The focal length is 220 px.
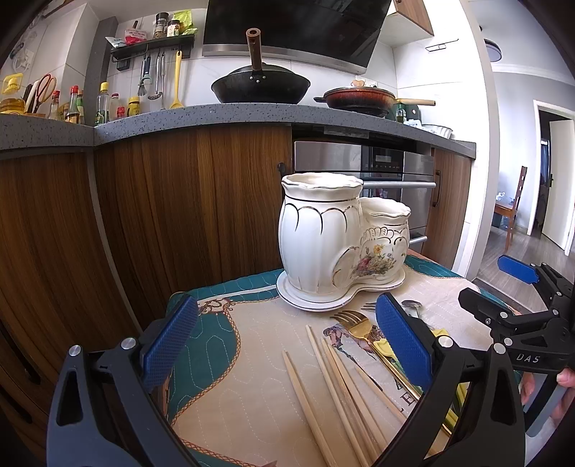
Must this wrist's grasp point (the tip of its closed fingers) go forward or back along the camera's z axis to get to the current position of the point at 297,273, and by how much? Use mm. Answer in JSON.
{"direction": "forward", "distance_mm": 102}

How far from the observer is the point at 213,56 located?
74.7cm

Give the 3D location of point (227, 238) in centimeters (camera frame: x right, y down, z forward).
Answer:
(-13.4, 0.7, 50.5)

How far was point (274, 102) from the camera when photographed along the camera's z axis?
64.8 centimetres

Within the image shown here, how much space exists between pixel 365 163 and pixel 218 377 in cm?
60.0

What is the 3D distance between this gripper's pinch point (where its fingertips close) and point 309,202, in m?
0.099

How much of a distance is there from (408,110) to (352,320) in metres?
1.248

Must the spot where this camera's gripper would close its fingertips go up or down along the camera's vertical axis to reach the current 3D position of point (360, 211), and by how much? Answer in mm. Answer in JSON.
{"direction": "up", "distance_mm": 60}

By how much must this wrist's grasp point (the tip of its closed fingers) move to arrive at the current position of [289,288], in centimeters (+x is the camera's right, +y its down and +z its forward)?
(0.6, 2.9, 13.2)

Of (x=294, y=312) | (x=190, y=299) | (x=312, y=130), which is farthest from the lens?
(x=312, y=130)

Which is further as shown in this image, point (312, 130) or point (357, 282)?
point (312, 130)

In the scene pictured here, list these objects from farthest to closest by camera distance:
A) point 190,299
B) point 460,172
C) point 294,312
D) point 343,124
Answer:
1. point 460,172
2. point 343,124
3. point 294,312
4. point 190,299

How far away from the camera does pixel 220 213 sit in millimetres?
479

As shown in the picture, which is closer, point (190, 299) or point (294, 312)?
point (190, 299)

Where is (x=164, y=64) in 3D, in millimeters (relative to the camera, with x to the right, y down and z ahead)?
(-530, -756, 645)

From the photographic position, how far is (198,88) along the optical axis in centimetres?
78.9

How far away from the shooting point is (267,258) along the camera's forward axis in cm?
56.1

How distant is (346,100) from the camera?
744 mm

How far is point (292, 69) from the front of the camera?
0.901 meters

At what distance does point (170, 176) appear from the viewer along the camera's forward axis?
41.1cm

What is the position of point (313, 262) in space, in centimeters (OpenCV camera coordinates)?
(2.8, 2.5, 21.3)

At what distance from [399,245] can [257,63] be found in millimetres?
564

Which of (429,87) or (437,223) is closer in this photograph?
(437,223)

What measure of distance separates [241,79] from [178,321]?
697 millimetres

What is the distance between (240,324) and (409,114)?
1.311 m

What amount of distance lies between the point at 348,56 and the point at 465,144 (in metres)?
0.795

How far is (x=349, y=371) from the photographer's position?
171mm
